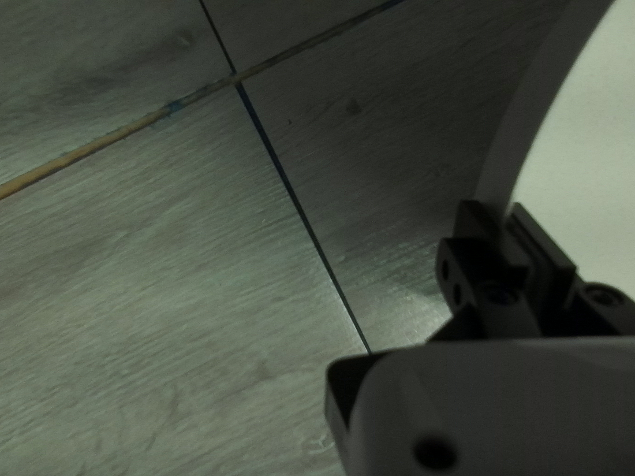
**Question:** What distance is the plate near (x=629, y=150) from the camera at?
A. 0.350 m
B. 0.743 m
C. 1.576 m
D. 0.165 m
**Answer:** D

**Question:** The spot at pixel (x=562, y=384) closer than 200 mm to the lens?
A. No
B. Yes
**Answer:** B

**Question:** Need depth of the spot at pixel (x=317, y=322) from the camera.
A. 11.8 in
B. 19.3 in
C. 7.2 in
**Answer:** A

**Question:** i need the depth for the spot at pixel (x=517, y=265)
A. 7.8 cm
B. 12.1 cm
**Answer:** B

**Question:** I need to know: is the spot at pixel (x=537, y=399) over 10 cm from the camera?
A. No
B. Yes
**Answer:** A

